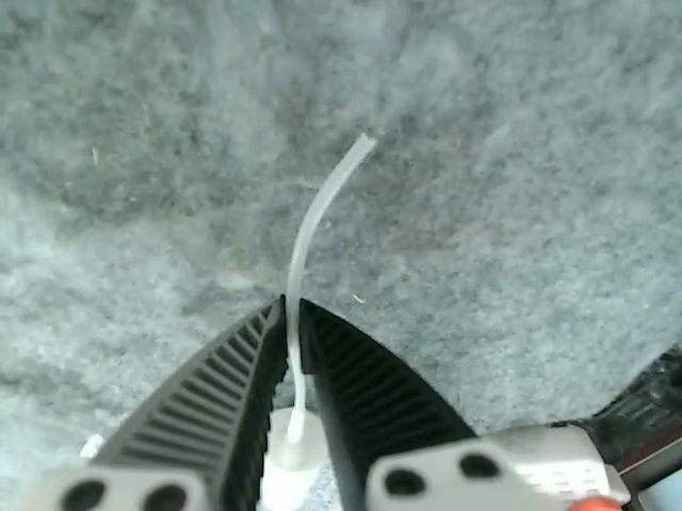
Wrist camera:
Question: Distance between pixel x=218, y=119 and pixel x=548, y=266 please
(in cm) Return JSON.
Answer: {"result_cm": 10.7}

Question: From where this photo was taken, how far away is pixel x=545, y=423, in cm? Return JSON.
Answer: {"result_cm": 19.1}

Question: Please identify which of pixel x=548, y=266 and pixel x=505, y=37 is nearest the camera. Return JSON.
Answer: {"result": "pixel x=505, y=37"}

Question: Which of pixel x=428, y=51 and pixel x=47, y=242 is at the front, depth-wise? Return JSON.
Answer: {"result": "pixel x=428, y=51"}

